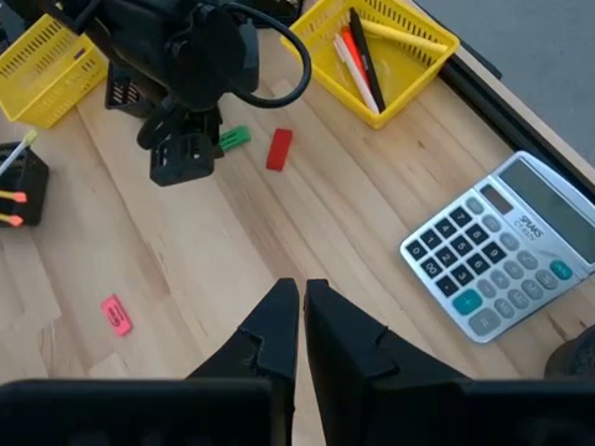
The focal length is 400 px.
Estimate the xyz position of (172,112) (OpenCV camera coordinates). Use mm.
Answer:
(-107, -95, 337)

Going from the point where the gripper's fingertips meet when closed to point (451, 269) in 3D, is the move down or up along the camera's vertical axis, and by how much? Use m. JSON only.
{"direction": "down", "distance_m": 0.025}

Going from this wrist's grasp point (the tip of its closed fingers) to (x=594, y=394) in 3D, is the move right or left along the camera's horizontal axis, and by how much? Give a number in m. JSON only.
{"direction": "right", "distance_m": 0.024}

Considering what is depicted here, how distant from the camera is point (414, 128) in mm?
449

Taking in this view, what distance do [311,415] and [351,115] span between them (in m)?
0.32

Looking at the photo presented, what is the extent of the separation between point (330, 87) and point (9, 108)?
432 millimetres

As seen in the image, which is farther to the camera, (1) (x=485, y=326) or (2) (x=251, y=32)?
(1) (x=485, y=326)

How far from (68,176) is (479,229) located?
50.5cm

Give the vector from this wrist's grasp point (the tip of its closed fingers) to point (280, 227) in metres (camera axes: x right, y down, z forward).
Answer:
(-0.021, -0.014, 0.339)

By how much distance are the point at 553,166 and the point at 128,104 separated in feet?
1.52

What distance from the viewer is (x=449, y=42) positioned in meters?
0.41

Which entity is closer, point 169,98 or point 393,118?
point 169,98

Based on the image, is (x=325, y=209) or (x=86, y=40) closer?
(x=325, y=209)

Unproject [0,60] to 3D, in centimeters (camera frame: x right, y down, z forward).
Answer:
(-41.7, -23.0, 53.0)

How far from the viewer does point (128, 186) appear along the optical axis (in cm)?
50.1

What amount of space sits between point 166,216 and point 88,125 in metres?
0.20

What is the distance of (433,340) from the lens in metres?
0.39

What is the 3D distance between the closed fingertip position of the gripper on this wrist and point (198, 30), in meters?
0.19

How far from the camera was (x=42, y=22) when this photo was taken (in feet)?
1.77

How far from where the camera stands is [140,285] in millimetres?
462

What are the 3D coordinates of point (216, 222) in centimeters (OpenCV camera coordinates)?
(-9.6, -0.1, 46.5)

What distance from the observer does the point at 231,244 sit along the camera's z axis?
45.4 cm

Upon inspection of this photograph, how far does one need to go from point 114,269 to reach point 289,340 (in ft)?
1.52

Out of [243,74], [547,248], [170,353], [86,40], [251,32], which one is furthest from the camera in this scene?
[86,40]

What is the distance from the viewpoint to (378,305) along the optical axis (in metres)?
0.41

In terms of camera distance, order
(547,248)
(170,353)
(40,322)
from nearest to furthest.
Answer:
1. (547,248)
2. (170,353)
3. (40,322)

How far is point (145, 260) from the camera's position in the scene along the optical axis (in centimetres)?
46.9
